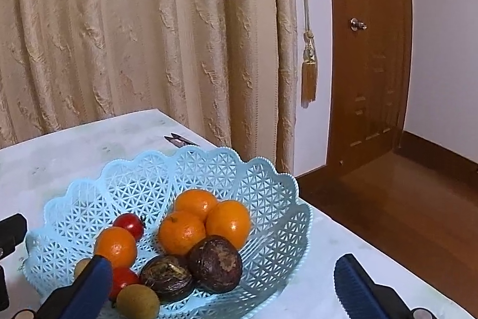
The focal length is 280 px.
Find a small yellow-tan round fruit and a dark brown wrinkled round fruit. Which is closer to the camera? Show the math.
Small yellow-tan round fruit: pixel (137, 303), depth ≈ 16.2 cm
Dark brown wrinkled round fruit: pixel (214, 261), depth ≈ 18.5 cm
Comparison: 16.2 < 18.5
Closer to the camera: small yellow-tan round fruit
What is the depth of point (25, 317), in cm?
6.0
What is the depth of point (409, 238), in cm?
121.3
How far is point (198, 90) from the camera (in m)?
0.901
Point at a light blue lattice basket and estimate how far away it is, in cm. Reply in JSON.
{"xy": [143, 186], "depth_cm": 28.4}
